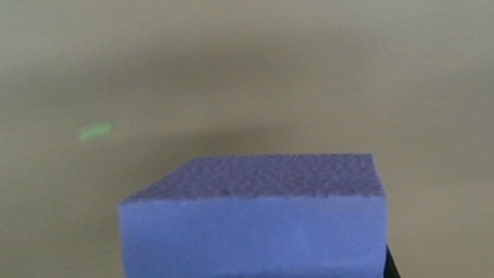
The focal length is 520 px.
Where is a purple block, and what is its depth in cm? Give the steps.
Pixel: (254, 255)
Endpoints: (124, 269), (382, 269)
Apparent size = 382 − 124 = 258 px
Real size ≈ 5.7 cm
Depth = focal length × real size / apparent size = 520 × 5.7 / 258 = 11.5 cm
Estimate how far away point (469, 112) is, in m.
0.294
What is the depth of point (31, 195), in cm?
30.7
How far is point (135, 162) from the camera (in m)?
0.302
